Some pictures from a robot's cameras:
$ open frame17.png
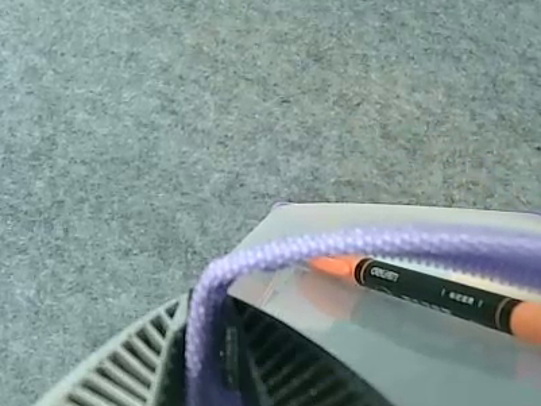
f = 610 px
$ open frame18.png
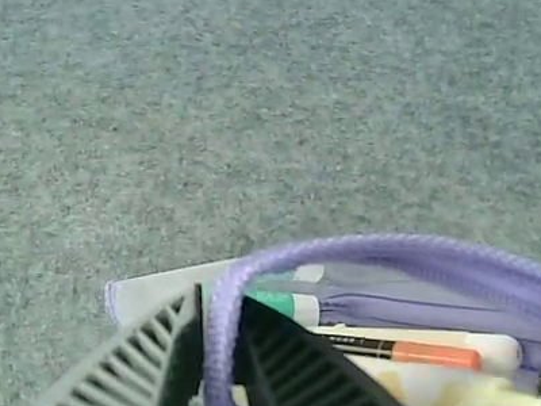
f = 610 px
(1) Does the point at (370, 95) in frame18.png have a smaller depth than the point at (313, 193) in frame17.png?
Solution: No
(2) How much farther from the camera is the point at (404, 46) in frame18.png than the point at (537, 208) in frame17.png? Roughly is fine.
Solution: 0.12 metres
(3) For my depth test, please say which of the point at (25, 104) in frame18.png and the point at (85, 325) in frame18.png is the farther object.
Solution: The point at (25, 104) in frame18.png
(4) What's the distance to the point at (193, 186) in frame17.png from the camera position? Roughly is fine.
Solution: About 0.31 metres
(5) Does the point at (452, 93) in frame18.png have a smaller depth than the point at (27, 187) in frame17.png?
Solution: No
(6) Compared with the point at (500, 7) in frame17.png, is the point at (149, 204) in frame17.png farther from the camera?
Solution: No
